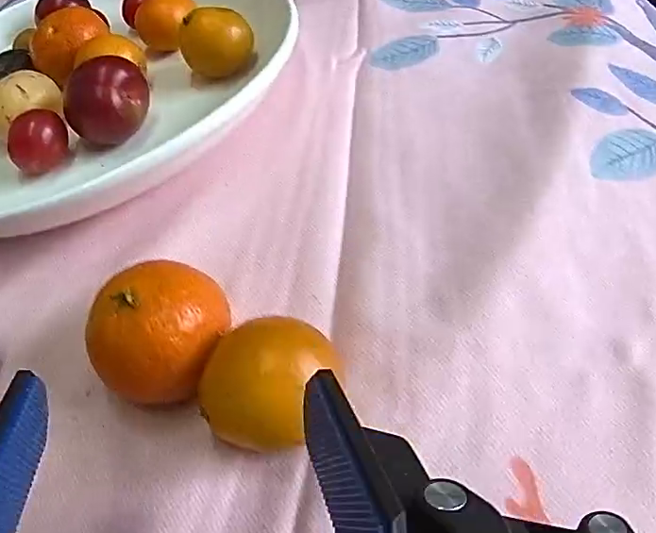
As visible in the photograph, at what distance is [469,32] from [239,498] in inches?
10.36

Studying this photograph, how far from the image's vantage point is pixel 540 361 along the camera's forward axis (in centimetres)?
17.3

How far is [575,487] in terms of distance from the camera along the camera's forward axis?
148mm

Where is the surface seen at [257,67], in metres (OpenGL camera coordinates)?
(-0.033, 0.099, -0.276)

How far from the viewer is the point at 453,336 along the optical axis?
181 millimetres

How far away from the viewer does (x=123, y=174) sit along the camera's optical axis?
7.63 inches

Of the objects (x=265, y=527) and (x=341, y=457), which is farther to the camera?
(x=265, y=527)

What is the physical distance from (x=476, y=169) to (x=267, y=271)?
0.307 ft

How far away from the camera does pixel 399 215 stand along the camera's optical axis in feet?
0.72

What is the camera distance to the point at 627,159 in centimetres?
21.9

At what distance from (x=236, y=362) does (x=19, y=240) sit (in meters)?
0.14

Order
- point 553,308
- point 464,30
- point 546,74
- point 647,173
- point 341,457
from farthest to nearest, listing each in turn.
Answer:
point 464,30
point 546,74
point 647,173
point 553,308
point 341,457

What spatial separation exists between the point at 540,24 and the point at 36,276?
29.0cm

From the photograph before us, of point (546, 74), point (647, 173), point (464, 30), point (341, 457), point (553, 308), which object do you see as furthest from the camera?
point (464, 30)

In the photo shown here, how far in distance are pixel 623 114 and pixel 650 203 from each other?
5.2 cm

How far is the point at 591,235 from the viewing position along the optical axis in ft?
0.65

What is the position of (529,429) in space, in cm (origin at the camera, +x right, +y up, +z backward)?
(6.1, -4.7, -16.0)

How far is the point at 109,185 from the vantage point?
0.636 ft

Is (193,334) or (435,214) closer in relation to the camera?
(193,334)

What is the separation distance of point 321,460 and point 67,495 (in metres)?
0.09

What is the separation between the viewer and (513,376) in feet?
0.56

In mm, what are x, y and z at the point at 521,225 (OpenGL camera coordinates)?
(72, 14, -205)

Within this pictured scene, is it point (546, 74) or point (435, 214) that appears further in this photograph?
point (546, 74)
